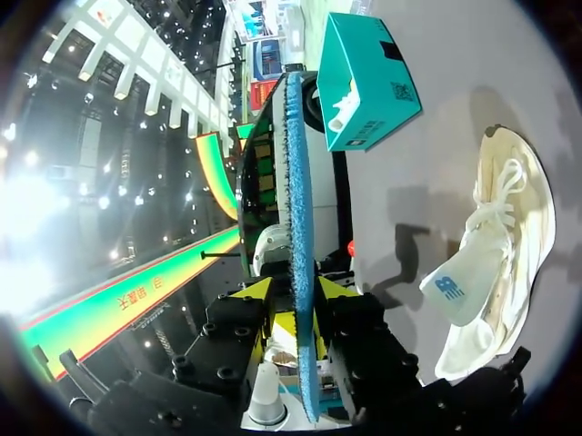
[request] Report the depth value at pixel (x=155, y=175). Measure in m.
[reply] 4.60 m
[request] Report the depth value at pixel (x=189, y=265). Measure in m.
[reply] 5.57 m
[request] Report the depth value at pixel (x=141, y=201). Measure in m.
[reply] 4.08 m
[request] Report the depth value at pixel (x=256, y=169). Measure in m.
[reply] 2.73 m
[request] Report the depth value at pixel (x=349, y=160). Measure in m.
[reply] 0.86 m
